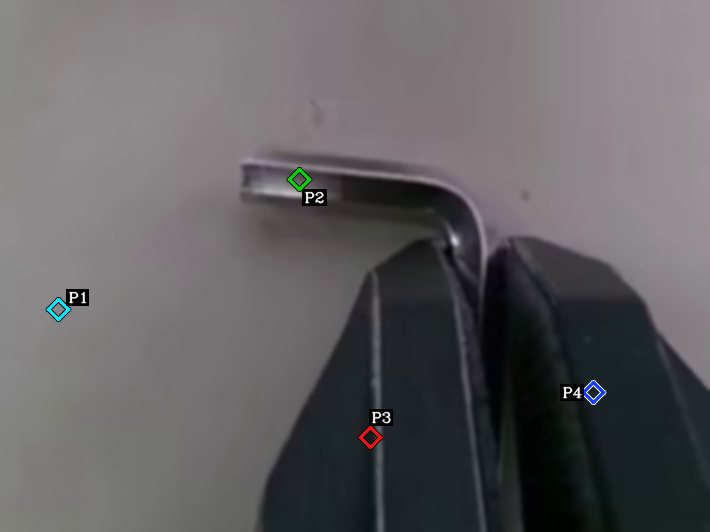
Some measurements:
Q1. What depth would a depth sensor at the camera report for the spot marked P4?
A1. The spot marked P4 sits about 7.0 centimetres away.

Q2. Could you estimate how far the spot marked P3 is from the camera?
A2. Roughly 6.8 centimetres.

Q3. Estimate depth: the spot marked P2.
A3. The spot marked P2 sits about 10.4 centimetres away.

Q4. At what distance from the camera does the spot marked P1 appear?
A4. Looks like 10.4 centimetres.

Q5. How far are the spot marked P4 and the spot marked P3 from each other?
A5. 1.6 centimetres

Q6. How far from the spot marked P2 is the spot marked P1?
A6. Close to 2.9 centimetres.

